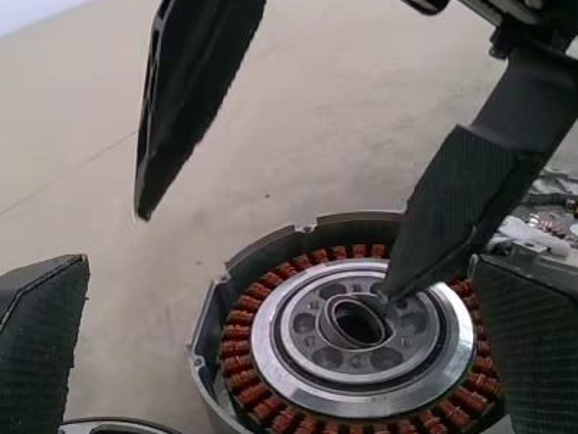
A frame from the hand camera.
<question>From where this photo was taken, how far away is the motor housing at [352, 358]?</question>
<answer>15.6 centimetres</answer>
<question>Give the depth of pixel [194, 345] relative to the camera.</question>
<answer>17.4 centimetres</answer>
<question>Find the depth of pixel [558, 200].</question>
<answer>22.3 centimetres</answer>
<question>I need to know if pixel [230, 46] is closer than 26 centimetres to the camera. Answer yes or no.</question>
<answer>yes</answer>
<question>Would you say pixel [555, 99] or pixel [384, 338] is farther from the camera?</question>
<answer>pixel [384, 338]</answer>
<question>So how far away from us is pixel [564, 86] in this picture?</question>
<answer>12.9 centimetres</answer>
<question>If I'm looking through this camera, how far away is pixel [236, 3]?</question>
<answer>11.3 centimetres</answer>
